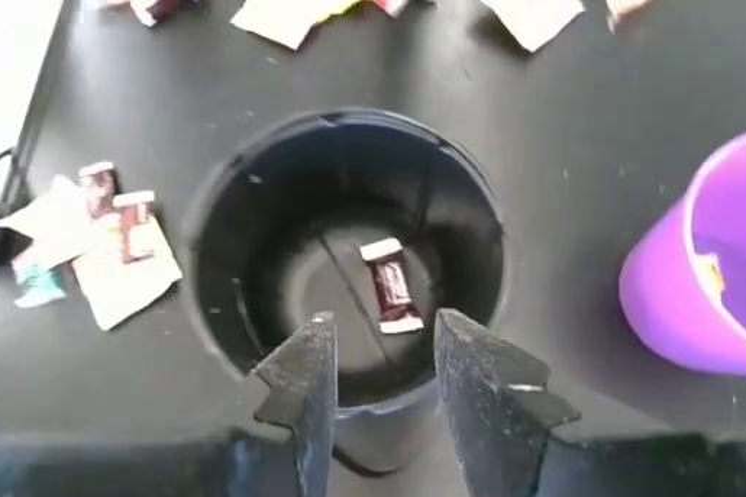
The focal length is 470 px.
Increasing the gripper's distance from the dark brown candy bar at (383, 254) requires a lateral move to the left.
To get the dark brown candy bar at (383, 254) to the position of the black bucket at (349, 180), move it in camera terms 2.7 cm left, 5.4 cm up and 2.9 cm back.
